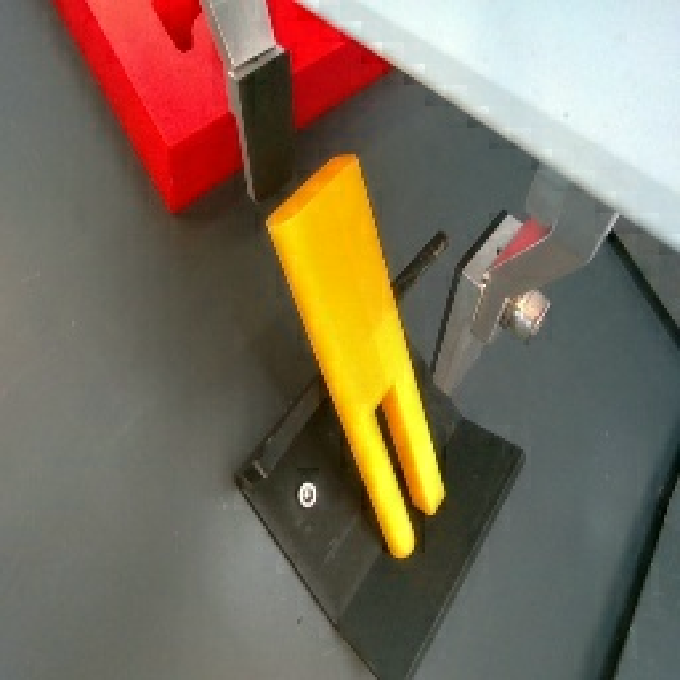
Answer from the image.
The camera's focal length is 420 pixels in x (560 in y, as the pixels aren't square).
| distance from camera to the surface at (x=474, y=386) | 27 cm |
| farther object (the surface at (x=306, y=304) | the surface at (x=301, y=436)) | The surface at (x=301, y=436) |
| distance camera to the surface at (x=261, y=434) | 22 cm |
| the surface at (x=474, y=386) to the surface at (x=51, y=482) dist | 24 cm |
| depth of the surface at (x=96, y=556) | 19 cm |
